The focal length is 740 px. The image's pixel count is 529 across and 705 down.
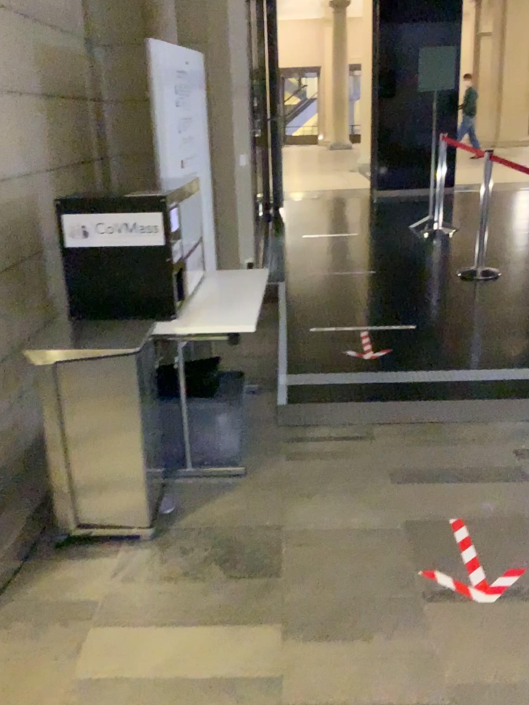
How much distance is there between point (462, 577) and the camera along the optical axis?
247cm

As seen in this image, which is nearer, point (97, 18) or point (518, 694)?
point (518, 694)

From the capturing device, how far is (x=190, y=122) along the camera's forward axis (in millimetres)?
4583

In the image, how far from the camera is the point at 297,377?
4251mm

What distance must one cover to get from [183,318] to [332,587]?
1253 mm

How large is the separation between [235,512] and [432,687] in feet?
3.77

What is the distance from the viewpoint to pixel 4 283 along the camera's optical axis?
338 cm

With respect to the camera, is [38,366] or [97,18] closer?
[38,366]

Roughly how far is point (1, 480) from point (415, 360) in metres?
2.45

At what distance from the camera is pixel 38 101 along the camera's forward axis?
3.90 metres

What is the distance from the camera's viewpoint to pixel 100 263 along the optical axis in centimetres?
307

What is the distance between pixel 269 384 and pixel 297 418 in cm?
50

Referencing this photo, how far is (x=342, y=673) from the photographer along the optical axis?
2.06 meters

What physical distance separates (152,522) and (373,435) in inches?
48.7

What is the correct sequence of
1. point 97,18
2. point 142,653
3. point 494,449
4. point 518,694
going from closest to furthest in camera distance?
point 518,694
point 142,653
point 494,449
point 97,18

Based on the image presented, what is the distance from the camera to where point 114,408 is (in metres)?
2.64

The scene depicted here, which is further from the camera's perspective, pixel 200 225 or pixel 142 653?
pixel 200 225

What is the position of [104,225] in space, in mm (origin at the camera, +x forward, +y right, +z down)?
(3015, -651, -516)

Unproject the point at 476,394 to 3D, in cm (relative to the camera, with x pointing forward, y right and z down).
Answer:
(401, 116, 23)

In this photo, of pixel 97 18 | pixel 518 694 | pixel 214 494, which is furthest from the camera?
pixel 97 18

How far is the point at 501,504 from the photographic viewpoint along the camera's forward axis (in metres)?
2.91

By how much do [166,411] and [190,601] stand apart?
1.11 meters

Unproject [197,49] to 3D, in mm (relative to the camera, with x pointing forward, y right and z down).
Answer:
(5020, -453, -2049)
